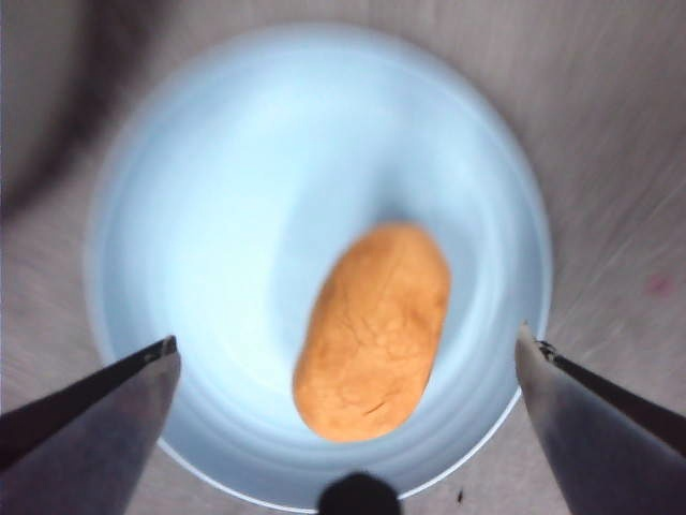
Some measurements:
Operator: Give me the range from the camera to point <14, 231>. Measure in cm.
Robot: 24.5 cm.
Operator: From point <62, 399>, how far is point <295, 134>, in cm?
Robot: Just about 16.3 cm.
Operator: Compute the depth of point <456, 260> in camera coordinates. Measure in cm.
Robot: 22.7 cm or so.
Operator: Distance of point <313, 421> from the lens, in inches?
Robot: Close to 7.3 in.
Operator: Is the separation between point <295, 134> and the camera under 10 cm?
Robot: no
